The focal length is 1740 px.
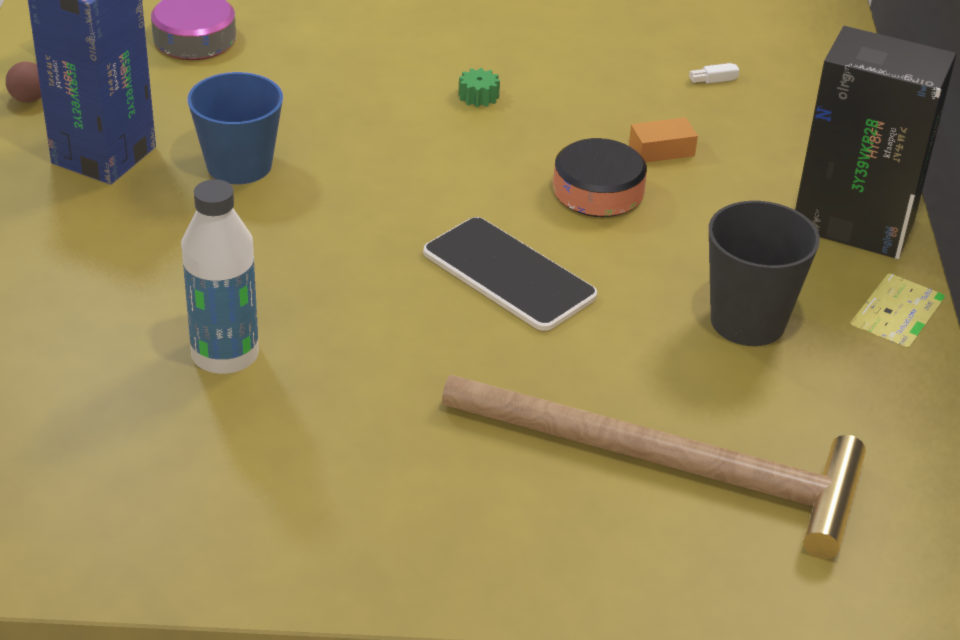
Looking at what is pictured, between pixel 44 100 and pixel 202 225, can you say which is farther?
pixel 44 100

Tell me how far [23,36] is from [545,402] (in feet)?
2.506

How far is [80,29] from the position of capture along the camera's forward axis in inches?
59.14

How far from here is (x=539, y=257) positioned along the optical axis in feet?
5.023

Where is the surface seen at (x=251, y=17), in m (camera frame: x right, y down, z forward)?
(-0.241, -0.319, 1.840)

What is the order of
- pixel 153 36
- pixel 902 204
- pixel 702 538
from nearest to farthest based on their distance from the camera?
pixel 702 538
pixel 902 204
pixel 153 36

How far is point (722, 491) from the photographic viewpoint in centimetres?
133.1

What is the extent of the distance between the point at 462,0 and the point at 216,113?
0.377 meters

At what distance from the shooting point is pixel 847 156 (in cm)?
152.1

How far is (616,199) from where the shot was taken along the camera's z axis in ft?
5.179

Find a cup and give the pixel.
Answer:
(752, 288)

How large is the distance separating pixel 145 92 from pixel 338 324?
31.7 cm

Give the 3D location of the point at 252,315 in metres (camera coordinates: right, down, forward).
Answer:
(-0.182, -0.004, 1.394)

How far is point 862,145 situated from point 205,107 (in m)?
0.596

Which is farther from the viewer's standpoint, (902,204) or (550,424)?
(902,204)

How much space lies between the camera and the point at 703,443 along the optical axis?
1.336 m

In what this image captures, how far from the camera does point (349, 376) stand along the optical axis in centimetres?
141.4

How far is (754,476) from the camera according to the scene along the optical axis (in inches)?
51.84
